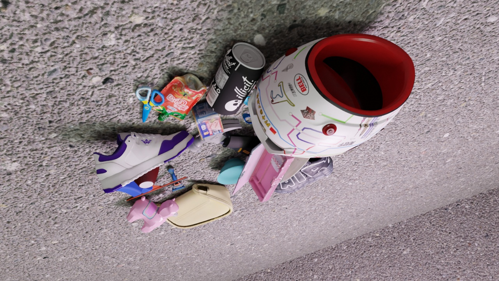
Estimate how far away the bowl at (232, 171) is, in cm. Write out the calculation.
Endpoints: (237, 158), (224, 184)
Physical size ≈ 9.2 cm
Size in the image = √((237 - 224)² + (184 - 158)²) = 29 px
Focal length ≈ 360 px
Distance from the camera = focal length × physical size / size in the image = 360 × 9.2 / 29 = 114.2 cm
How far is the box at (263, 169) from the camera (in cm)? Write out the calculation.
Endpoints: (281, 155), (260, 201)
Physical size ≈ 14.5 cm
Size in the image = √((281 - 260)² + (201 - 155)²) = 51 px
Distance from the camera = focal length × physical size / size in the image = 360 × 14.5 / 51 = 102.4 cm
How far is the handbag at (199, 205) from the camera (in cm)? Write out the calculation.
Endpoints: (166, 221), (231, 201)
Physical size ≈ 23.5 cm
Size in the image = √((231 - 166)² + (221 - 201)²) = 68 px
Distance from the camera = focal length × physical size / size in the image = 360 × 23.5 / 68 = 124.4 cm
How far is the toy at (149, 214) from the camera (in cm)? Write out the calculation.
Endpoints: (141, 231), (178, 205)
Physical size ≈ 14.4 cm
Size in the image = √((178 - 141)² + (231 - 205)²) = 45 px
Distance from the camera = focal length × physical size / size in the image = 360 × 14.4 / 45 = 115.2 cm
